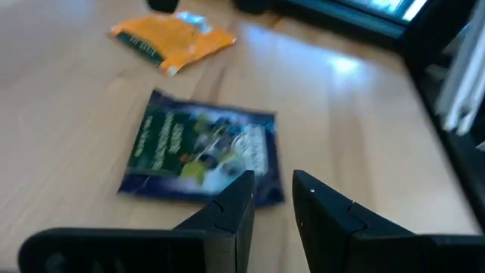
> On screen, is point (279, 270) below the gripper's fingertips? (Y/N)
Y.
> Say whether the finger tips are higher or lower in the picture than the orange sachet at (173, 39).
In the picture, the finger tips appear lower than the orange sachet at (173, 39).
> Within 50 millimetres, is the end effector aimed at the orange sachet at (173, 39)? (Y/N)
N
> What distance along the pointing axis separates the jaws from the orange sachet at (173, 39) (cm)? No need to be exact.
The along-axis distance from the fingertips to the orange sachet at (173, 39) works out to 11 centimetres.
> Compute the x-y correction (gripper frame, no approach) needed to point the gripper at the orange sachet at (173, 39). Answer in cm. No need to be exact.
The alignment correction needed for the orange sachet at (173, 39) in gripper coordinates is 6 centimetres to the left and 6 centimetres up.
